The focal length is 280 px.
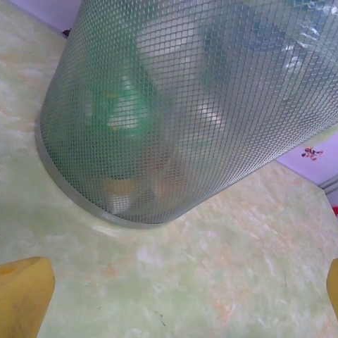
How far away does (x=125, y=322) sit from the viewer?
0.800ft

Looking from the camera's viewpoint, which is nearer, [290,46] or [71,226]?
[290,46]

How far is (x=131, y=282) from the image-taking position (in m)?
0.27

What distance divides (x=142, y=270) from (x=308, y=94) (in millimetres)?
220

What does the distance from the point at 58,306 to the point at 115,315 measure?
1.93 inches

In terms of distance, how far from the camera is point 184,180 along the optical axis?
246mm

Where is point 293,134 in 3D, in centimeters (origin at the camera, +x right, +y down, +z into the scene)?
(9.2, -2.6, 19.9)

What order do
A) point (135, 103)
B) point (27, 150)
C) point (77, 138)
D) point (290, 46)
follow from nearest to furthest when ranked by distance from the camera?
point (290, 46) < point (135, 103) < point (77, 138) < point (27, 150)

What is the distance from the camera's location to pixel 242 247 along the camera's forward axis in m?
0.40

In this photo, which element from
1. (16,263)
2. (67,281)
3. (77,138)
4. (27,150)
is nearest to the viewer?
(16,263)

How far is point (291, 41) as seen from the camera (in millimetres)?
141

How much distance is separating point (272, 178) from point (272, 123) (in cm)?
44.8

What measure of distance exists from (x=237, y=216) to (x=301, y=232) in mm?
206

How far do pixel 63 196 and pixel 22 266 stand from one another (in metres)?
0.20

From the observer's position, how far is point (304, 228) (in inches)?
22.43

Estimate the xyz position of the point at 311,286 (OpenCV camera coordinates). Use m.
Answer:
(0.249, 0.204, 0.464)

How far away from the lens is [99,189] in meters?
0.28

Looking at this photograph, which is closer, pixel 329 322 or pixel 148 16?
pixel 148 16

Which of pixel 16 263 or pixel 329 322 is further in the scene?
pixel 329 322

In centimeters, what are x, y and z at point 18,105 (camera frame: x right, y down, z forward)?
(-15.9, -6.7, 30.1)

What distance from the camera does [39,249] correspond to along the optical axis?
235mm

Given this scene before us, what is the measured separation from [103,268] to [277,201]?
41.6cm

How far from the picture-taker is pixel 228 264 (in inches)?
14.34
